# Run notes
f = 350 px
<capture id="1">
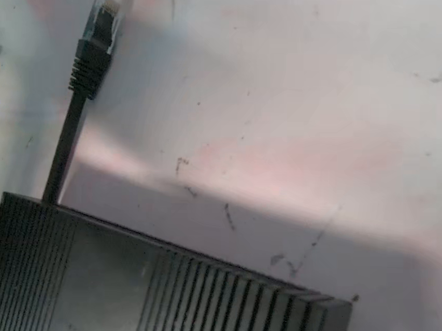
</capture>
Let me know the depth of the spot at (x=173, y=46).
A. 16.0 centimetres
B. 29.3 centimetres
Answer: A
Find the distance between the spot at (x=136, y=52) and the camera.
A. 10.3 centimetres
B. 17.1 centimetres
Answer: B
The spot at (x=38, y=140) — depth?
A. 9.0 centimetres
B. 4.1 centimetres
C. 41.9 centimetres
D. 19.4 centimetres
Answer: D
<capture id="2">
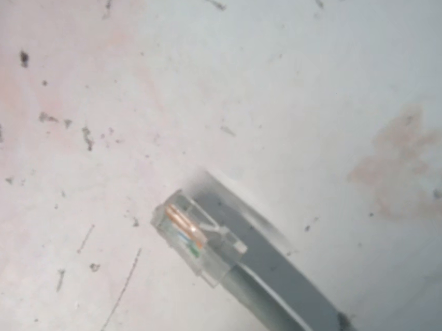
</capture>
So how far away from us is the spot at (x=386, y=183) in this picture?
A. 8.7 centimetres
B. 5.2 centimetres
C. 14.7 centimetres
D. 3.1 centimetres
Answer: A
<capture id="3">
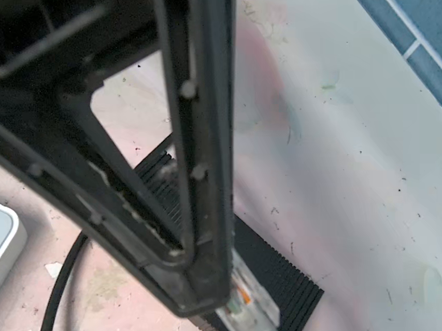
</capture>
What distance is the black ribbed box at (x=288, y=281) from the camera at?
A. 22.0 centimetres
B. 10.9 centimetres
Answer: A
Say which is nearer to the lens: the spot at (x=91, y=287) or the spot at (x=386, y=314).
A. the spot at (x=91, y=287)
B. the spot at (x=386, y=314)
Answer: A
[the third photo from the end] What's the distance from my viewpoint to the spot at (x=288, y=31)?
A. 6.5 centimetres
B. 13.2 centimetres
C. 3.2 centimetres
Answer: B
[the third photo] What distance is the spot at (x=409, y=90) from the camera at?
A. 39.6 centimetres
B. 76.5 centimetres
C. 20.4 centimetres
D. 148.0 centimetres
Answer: A
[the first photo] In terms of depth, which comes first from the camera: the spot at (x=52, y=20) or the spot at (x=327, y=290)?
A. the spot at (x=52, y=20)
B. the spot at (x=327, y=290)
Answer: B
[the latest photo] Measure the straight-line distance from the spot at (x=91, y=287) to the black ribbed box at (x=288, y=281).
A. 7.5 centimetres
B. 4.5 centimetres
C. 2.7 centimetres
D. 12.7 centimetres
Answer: D
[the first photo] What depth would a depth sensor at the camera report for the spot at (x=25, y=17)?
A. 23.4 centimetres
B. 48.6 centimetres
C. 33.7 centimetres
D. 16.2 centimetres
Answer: A
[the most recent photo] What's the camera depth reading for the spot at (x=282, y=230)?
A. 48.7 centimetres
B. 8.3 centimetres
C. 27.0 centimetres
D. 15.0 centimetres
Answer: C
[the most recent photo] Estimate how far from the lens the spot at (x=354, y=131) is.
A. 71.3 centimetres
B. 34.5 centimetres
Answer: B
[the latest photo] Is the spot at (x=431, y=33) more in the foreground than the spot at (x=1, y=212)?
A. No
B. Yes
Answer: A
